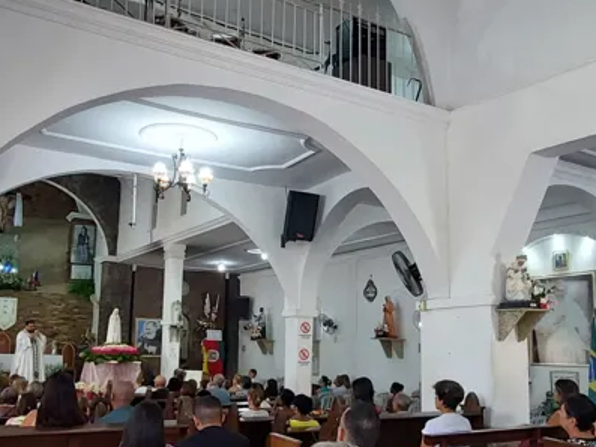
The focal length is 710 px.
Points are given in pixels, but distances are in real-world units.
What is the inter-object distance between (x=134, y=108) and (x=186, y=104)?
1.52 feet

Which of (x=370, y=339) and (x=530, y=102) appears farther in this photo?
(x=370, y=339)

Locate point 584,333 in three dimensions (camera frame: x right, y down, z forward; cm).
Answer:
(369, 144, 909)

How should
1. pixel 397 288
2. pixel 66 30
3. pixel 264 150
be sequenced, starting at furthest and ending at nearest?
1. pixel 397 288
2. pixel 264 150
3. pixel 66 30

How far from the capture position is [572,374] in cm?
920

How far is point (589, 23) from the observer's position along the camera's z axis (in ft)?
18.4

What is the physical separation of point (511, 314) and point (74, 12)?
13.5ft

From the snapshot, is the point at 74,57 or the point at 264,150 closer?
the point at 74,57

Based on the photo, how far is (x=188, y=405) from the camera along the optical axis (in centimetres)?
544

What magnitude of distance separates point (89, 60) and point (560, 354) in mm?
7288

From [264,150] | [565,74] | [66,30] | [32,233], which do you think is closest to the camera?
[66,30]

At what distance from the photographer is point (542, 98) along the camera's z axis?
18.9 ft

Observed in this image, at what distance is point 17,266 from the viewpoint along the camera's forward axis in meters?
14.3

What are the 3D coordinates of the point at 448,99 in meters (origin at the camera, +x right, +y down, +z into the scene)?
(1.37, -1.11, 6.63)

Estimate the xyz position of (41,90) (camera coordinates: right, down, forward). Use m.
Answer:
(-1.61, -0.82, 4.52)

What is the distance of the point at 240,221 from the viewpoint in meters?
8.57

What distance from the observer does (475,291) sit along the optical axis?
239 inches

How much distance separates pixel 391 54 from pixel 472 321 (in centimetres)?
319

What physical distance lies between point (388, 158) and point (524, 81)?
1.28m

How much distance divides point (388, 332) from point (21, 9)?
26.7 ft

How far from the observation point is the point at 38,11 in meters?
4.57

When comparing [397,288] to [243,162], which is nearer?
[243,162]

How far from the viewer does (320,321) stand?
13146 millimetres
